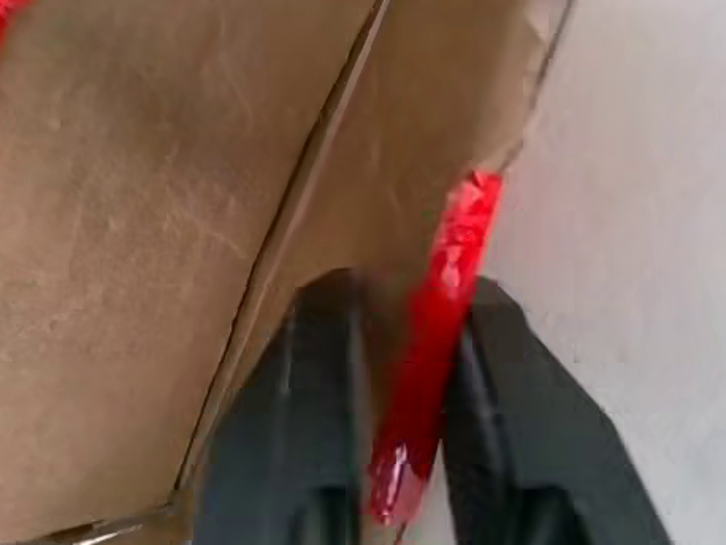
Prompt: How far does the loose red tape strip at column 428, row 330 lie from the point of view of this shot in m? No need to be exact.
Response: 0.07 m

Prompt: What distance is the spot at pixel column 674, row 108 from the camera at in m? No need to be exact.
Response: 0.10 m

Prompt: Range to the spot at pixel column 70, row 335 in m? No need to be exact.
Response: 0.09 m

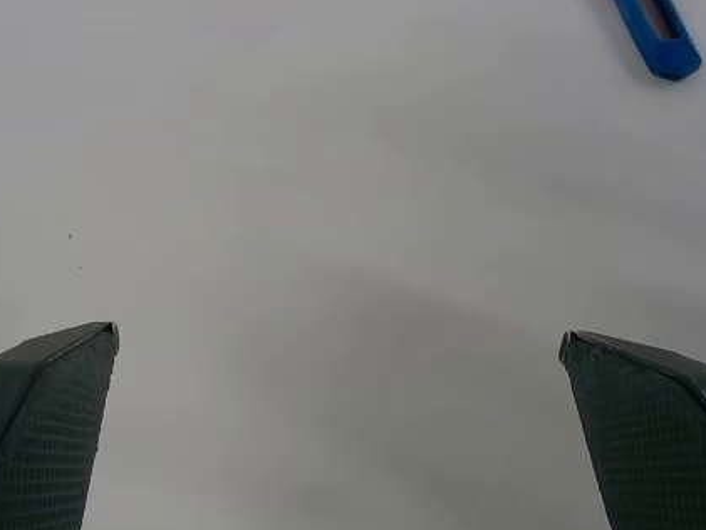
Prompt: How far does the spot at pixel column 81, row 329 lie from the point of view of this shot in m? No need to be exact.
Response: 0.09 m

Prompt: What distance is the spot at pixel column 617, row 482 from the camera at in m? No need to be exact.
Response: 0.09 m

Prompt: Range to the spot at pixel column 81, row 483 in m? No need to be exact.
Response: 0.08 m

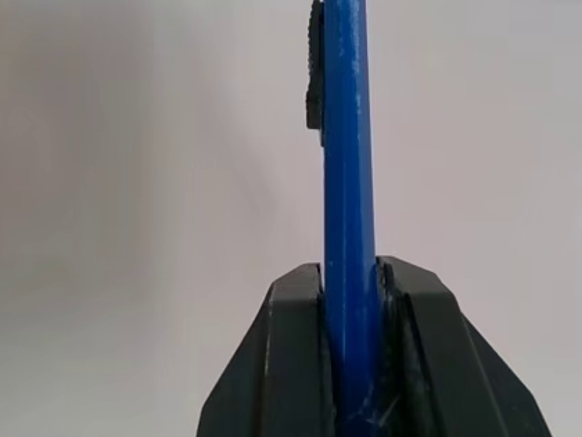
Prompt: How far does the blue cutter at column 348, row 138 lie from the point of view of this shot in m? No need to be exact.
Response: 0.08 m

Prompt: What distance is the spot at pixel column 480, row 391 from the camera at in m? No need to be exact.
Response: 0.06 m

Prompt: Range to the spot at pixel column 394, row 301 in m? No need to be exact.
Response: 0.08 m

